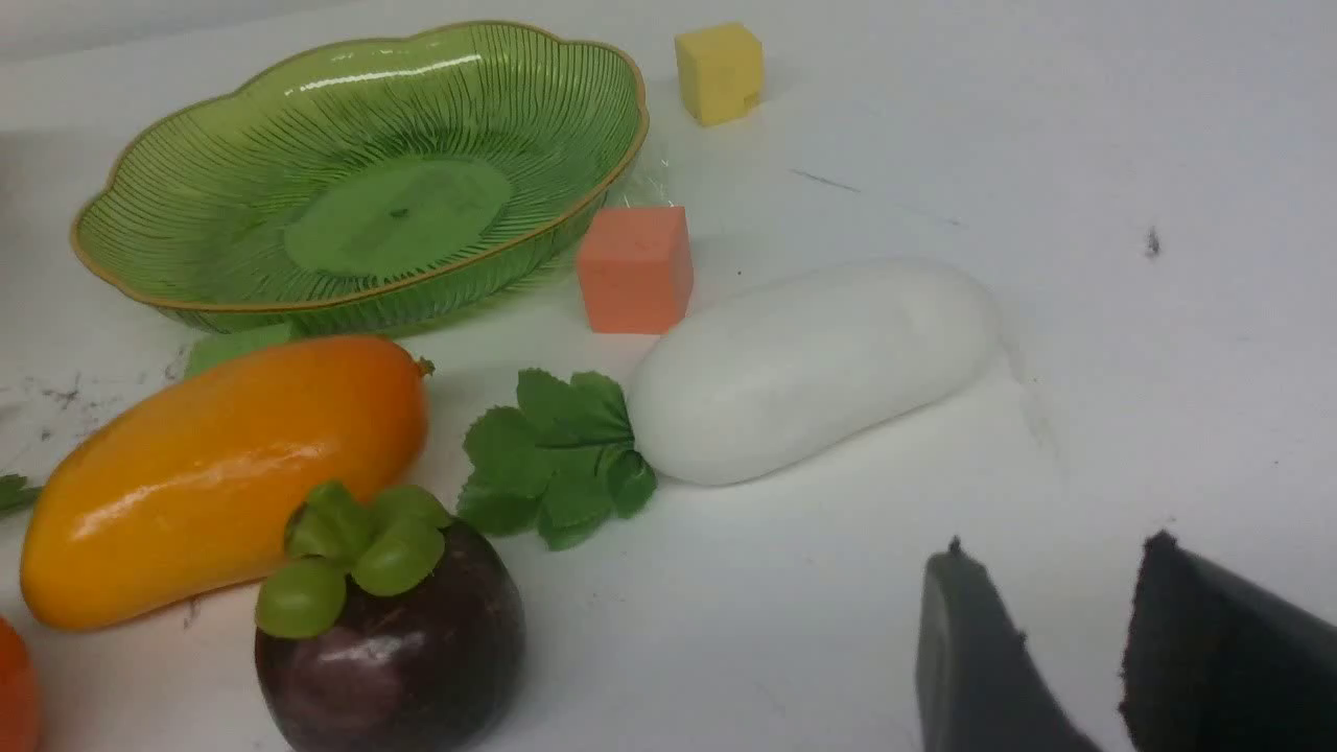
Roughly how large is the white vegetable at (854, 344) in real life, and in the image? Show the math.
True span ~ 12.5 cm
Edge pixels: (634, 433), (986, 291)
Span in pixels = sqrt((986 - 634)**2 + (433 - 291)**2) = 380 px
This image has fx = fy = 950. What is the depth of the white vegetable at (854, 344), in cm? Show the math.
Distance = focal length * true span / span in pixels = 950 * 12.5 / 380 = 31.2 cm
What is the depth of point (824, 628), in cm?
26.4
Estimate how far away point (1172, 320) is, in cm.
34.3
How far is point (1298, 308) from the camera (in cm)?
34.1
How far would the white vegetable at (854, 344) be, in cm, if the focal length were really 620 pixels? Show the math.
Distance = focal length * true span / span in pixels = 620 * 12.5 / 380 = 20.4 cm
